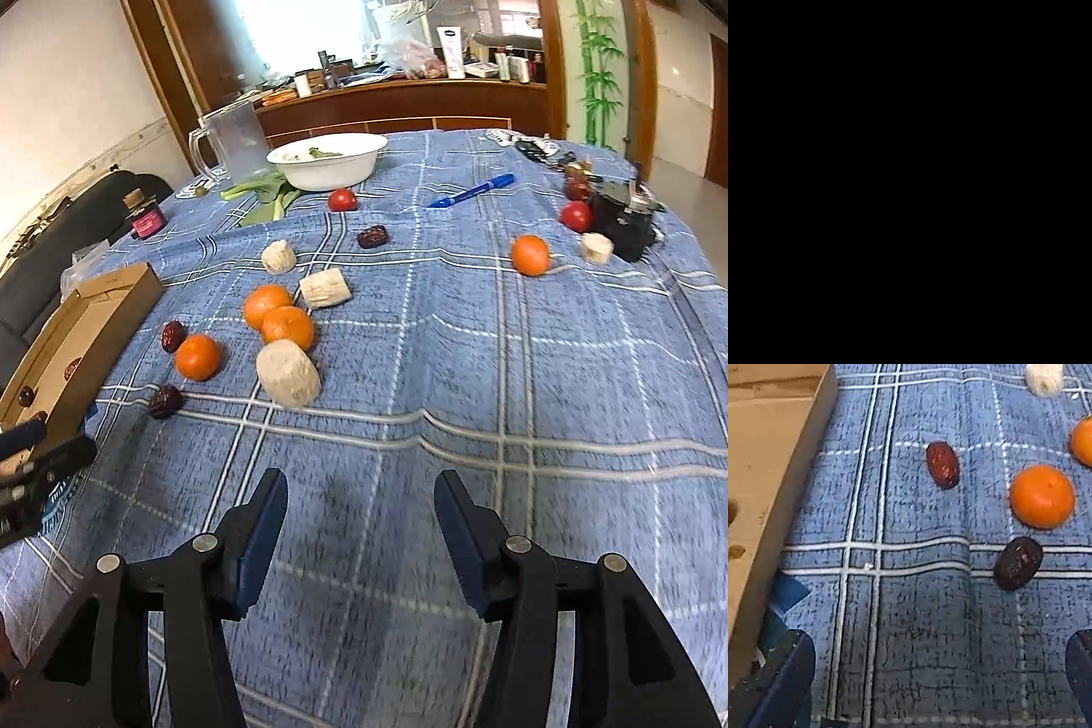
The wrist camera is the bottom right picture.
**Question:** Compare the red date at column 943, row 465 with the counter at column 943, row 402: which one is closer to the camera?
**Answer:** red date

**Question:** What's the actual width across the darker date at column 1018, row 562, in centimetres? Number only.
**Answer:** 1.9

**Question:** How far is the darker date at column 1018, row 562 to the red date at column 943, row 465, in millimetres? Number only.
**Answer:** 72

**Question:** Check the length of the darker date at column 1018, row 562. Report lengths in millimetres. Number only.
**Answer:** 27

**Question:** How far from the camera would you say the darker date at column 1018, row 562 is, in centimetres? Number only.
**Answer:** 17.6

